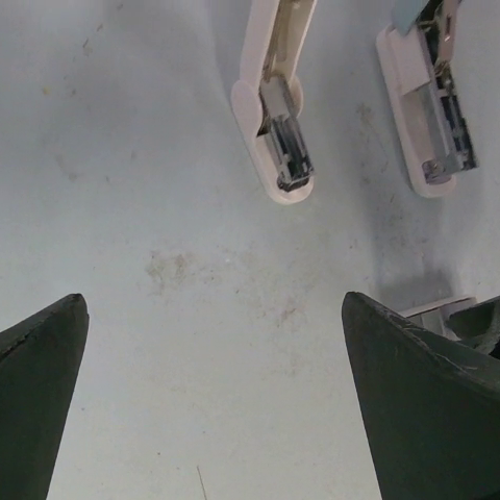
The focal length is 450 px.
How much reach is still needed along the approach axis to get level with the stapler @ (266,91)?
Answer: 11.6 cm
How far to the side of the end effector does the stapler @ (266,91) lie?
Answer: Right 2.4 cm
